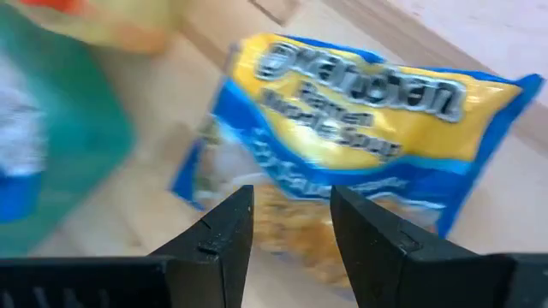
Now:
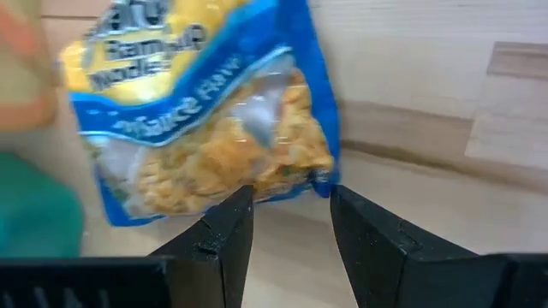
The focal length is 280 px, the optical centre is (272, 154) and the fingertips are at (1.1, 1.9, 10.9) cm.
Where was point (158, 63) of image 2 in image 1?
[333, 132]
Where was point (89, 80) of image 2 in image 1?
[260, 90]
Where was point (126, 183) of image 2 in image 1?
[222, 184]
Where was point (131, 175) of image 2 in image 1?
[233, 183]
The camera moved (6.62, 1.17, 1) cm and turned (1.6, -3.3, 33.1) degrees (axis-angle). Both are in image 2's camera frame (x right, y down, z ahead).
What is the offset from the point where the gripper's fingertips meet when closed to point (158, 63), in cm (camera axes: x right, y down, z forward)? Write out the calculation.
Same point in image 1: (333, 132)
Lens distortion: small
Without the rotation = (333, 132) rotated by (-1.6, 3.3, -33.1) degrees = (329, 105)
Parallax in x = 329 - 158 = 171 px
Pixels from centre = 329 - 272 = 57 px
Depth = (focal length · move right - pixels from centre · move ahead) / parallax = (280 · 6.62 - 57 · 1) / 171 = (1853.6 - 57) / 171 = 1796.6 / 171 = 10.5 cm
Right of the camera = (x - centre x) · depth / focal length = (158 - 272) · 10.5 / 280 = -4.3 cm
Down from the camera = (y - centre y) · depth / focal length = (63 - 154) · 10.5 / 280 = -3.4 cm
Offset = (right, down, depth) - fingertips = (-4.3, -3.4, 10.5) - (1.1, 1.9, 10.9) = (-5.4, -5.3, -0.4) cm
Would the fingertips close on that exact spot? no
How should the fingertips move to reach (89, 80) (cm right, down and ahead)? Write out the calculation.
Same point in image 1: (260, 90)
Lens distortion: small
Without the rotation = (260, 90) rotated by (-1.6, 3.3, -33.1) degrees = (245, 110)
Parallax in x = 245 - 89 = 156 px
Pixels from centre = 245 - 272 = -27 px
Depth = (focal length · move right - pixels from centre · move ahead) / parallax = (280 · 6.62 - (-27) · 1) / 156 = (1853.6 - (-27)) / 156 = 1880.6 / 156 = 12.1 cm
Right of the camera = (x - centre x) · depth / focal length = (89 - 272) · 12.1 / 280 = -7.9 cm
Down from the camera = (y - centre y) · depth / focal length = (80 - 154) · 12.1 / 280 = -3.2 cm
Offset = (right, down, depth) - fingertips = (-7.9, -3.2, 12.1) - (1.1, 1.9, 10.9) = (-9.0, -5.1, 1.2) cm
Would the fingertips close on that exact spot? no
